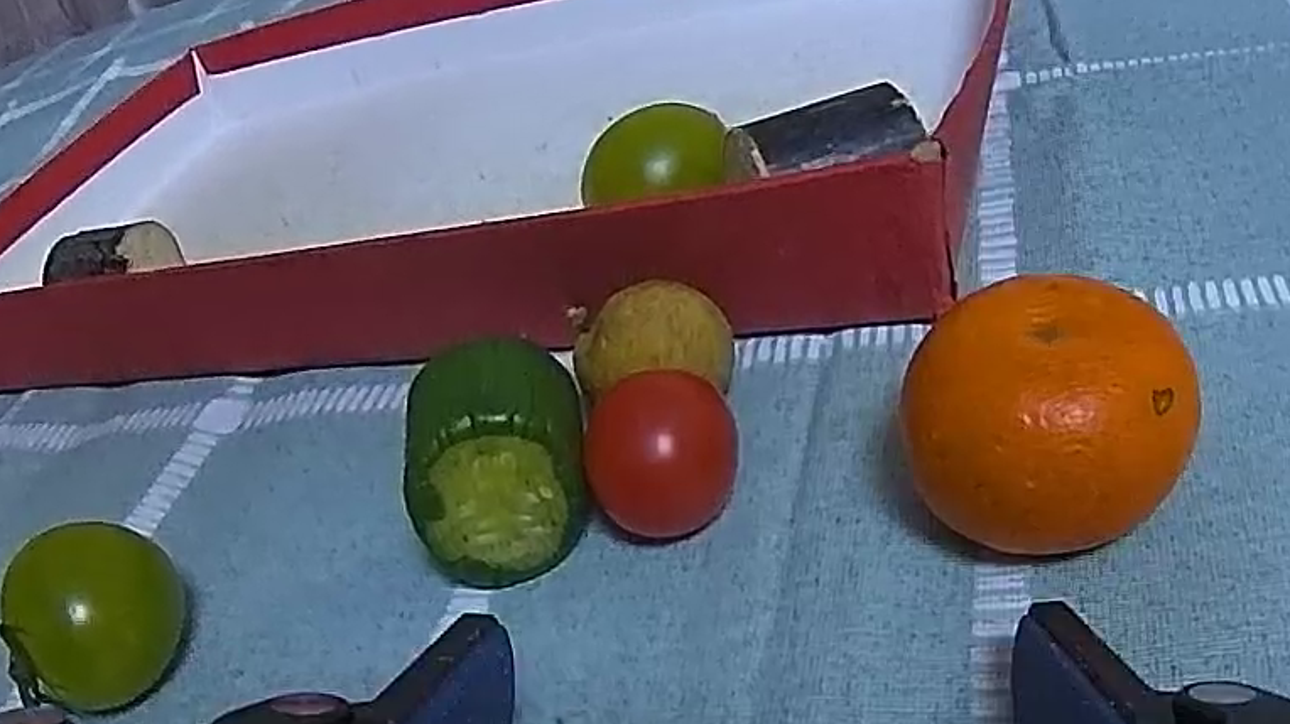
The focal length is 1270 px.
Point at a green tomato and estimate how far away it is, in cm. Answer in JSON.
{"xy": [88, 596], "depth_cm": 18.8}
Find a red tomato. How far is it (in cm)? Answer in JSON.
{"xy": [661, 443], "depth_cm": 19.5}
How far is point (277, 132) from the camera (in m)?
0.425
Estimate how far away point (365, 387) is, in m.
0.267
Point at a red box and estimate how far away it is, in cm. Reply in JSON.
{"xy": [360, 178], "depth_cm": 36.4}
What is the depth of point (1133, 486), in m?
0.167
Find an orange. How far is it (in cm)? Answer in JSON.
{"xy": [1054, 397], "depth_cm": 16.7}
